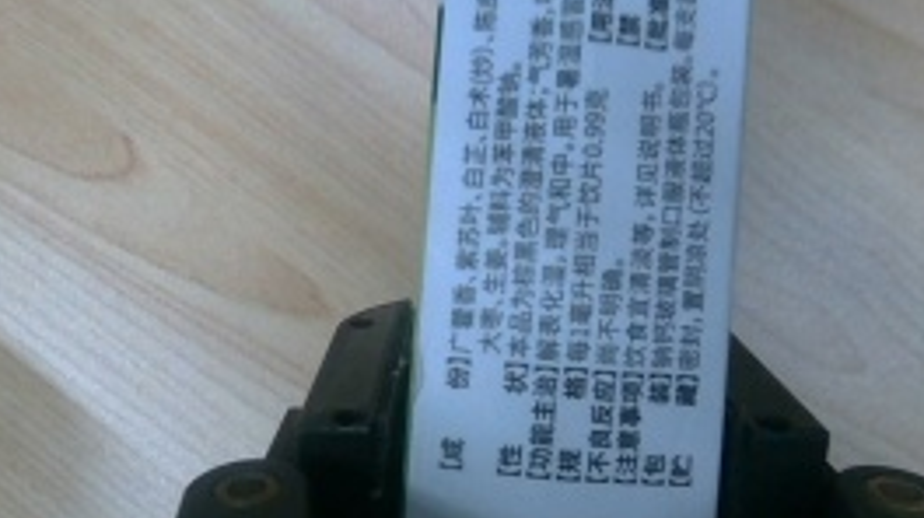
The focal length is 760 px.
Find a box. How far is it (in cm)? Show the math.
Pixel: (572, 334)
Edge pixels: (422, 321), (726, 343)
Apparent span = sqrt((726 - 422)^2 + (343 - 321)^2) = 305 px
Physical span: about 2.8 cm
Distance = focal length * physical span / apparent span = 760 * 2.8 / 305 = 7.0 cm
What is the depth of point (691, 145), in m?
0.069
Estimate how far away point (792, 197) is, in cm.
15.6
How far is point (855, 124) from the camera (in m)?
0.155
